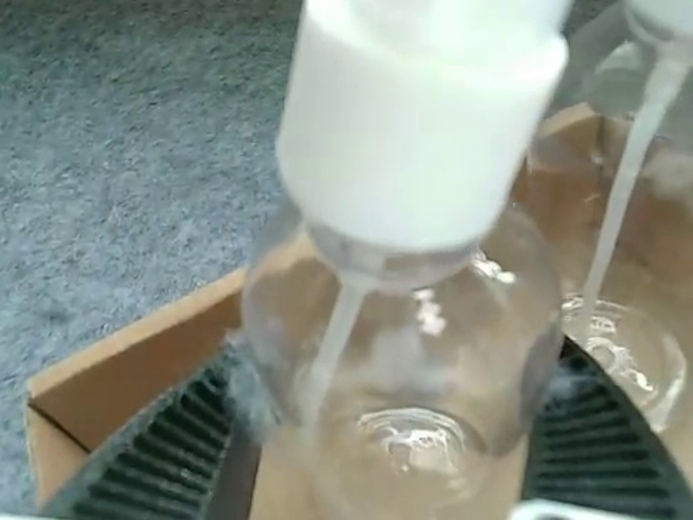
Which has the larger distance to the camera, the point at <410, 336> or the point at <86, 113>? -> The point at <86, 113>.
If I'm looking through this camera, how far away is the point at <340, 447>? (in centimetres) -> 10.5 centimeters.
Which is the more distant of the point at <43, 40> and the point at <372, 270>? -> The point at <43, 40>.
